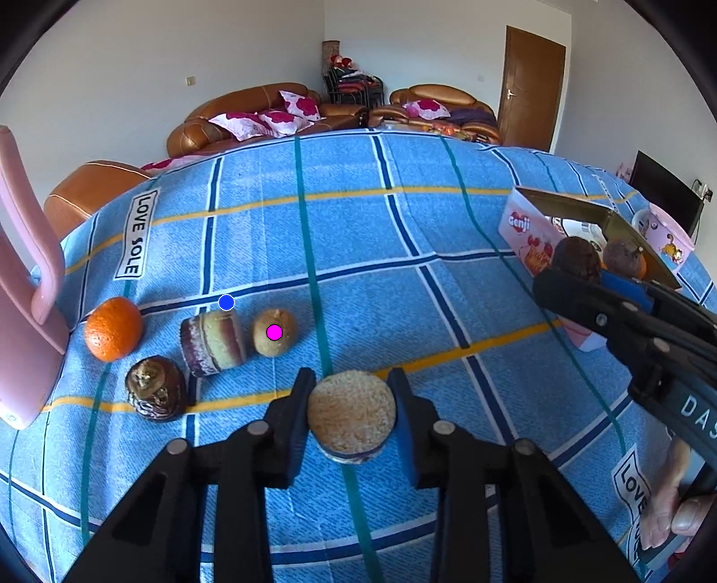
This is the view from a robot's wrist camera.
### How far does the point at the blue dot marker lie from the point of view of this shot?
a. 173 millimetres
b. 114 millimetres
a

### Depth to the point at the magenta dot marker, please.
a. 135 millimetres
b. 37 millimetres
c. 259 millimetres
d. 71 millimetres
a

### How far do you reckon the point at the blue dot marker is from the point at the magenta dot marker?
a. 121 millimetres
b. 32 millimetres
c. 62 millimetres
c

